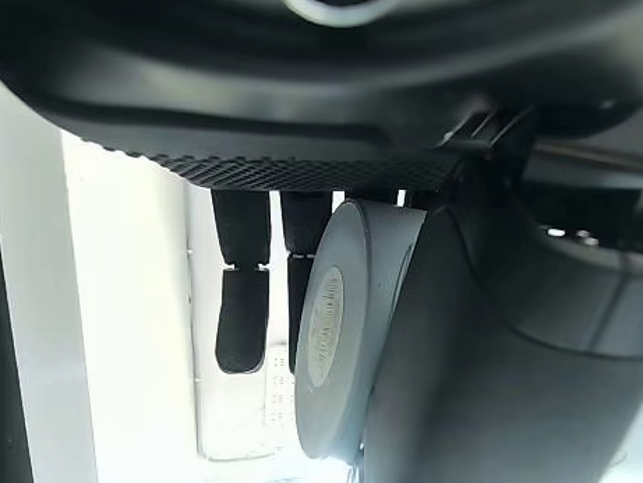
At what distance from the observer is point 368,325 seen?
0.266ft

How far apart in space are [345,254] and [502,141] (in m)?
0.051

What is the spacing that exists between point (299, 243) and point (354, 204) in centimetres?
5.4

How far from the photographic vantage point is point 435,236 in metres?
0.061

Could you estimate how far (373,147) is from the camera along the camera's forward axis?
0.201 ft

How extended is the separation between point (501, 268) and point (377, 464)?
0.142 ft

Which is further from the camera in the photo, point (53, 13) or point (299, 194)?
point (299, 194)

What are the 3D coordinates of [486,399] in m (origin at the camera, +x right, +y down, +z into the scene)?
(0.022, 0.021, 0.053)

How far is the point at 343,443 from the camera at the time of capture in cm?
8.6

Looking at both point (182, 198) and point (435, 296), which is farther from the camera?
point (182, 198)

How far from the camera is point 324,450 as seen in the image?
91mm

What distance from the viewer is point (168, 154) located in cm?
6.9

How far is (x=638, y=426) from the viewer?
9.1 centimetres

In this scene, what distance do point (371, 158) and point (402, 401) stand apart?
1.51 inches

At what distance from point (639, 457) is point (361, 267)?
78mm

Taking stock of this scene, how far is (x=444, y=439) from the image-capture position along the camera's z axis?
5.8 centimetres

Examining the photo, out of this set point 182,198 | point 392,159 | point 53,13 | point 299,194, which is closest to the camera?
point 53,13

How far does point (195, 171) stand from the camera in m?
0.094

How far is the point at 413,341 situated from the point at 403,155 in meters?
0.031

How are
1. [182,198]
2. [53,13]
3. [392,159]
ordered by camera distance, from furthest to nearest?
1. [182,198]
2. [392,159]
3. [53,13]

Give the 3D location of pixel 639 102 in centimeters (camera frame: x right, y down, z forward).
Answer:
(3.8, -1.6, 4.9)

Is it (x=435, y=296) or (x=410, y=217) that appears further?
(x=410, y=217)

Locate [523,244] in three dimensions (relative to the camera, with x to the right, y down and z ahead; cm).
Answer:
(2.3, 0.0, 4.8)
